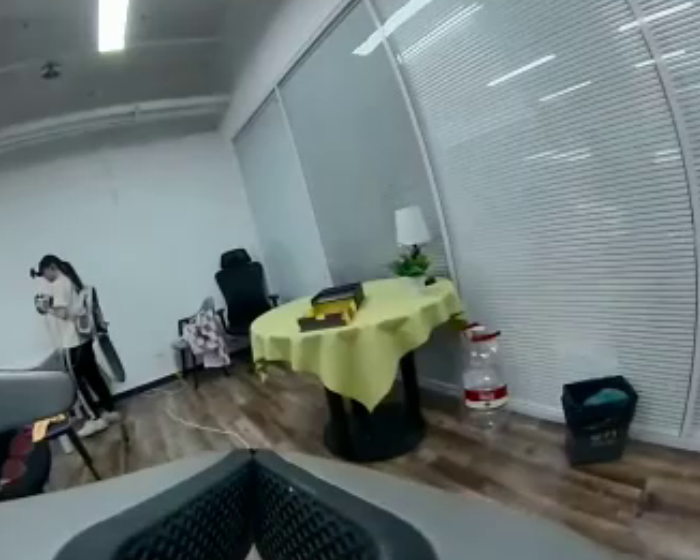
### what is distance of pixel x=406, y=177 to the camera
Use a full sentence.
Pixel x=406, y=177 is at a depth of 1.79 m.

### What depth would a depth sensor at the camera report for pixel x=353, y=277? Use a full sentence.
Pixel x=353, y=277 appears at a camera distance of 2.38 m.

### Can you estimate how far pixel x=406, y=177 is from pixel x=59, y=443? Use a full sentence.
The straight-line distance between pixel x=59, y=443 and pixel x=406, y=177 is 3.18 m.

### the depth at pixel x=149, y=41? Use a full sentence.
The distance from the camera to pixel x=149, y=41 is 1.92 m.

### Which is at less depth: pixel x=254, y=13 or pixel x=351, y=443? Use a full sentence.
The nearer to the camera, of pixel x=254, y=13 and pixel x=351, y=443, is pixel x=351, y=443.

